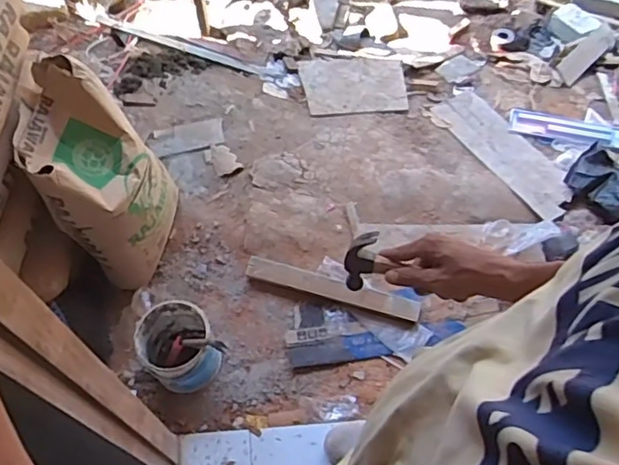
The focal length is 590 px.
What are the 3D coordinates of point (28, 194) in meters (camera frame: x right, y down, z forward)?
(-0.694, -0.095, 1.452)

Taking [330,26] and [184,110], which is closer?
[184,110]

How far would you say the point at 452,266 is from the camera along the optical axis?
0.65 metres

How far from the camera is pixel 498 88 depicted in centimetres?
201.5

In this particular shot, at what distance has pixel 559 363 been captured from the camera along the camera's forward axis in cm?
28.6

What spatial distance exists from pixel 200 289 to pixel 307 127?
2.188 ft

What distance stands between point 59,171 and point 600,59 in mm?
1799

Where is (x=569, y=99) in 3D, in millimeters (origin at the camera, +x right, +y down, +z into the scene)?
(871, -445, 1968)

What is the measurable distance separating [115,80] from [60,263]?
785 millimetres

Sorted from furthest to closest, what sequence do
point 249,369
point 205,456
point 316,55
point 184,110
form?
point 316,55, point 184,110, point 249,369, point 205,456

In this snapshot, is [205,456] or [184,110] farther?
[184,110]

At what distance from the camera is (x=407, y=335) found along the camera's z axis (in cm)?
160.0

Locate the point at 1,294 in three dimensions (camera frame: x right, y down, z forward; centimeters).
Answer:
(-29.9, 6.0, 57.1)

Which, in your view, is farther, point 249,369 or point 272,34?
point 272,34

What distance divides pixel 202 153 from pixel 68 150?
1.828ft

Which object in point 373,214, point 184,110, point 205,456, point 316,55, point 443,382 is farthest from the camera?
point 316,55

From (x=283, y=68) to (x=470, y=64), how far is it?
677mm

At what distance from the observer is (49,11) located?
220.4 cm

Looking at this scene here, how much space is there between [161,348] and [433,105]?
3.904 ft

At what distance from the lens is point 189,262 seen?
171.4cm

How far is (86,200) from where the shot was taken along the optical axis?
1.36m

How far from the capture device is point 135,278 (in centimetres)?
163.7

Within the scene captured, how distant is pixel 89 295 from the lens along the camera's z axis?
5.321ft
